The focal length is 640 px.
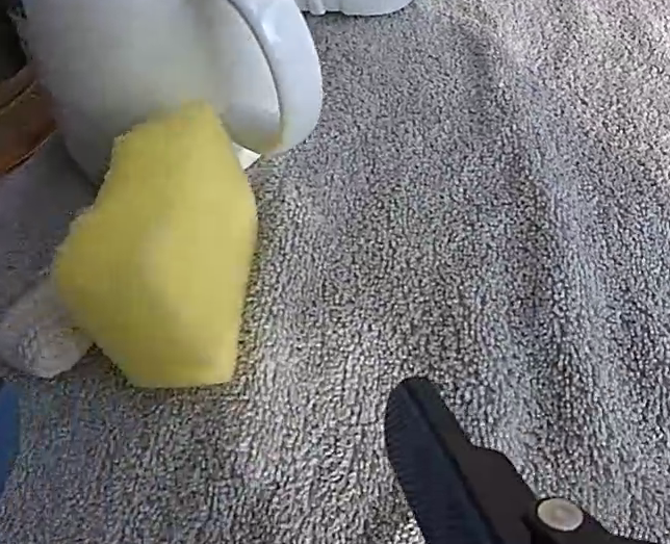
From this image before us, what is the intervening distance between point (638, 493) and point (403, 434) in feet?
0.251

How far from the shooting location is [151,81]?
0.178 metres

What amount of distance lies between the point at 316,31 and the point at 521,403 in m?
0.194

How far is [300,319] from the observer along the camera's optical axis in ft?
0.597

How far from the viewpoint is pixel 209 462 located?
0.513 ft

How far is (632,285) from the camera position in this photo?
0.183 metres

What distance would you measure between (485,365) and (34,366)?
0.122 meters

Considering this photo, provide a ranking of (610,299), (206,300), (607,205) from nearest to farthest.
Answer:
1. (206,300)
2. (610,299)
3. (607,205)

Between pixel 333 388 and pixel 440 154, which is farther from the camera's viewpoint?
pixel 440 154

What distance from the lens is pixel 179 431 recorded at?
16.2 cm

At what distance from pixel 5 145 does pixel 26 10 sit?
7.9 centimetres

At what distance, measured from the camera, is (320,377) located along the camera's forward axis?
171 mm

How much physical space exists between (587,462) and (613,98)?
15.4 centimetres

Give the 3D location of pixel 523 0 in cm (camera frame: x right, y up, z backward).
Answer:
(10.0, 13.1, -29.0)

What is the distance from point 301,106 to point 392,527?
0.112 metres

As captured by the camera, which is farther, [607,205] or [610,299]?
[607,205]

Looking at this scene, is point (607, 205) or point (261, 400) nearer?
point (261, 400)

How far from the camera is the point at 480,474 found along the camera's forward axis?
0.091m

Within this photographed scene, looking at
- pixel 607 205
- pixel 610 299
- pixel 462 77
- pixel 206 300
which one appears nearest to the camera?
pixel 206 300

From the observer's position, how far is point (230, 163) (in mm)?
174

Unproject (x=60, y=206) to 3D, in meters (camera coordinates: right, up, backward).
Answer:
(-0.100, 0.024, -0.217)

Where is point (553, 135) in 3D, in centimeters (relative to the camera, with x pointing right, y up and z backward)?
(8.3, 4.8, -22.5)

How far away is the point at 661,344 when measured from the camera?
16.7 centimetres
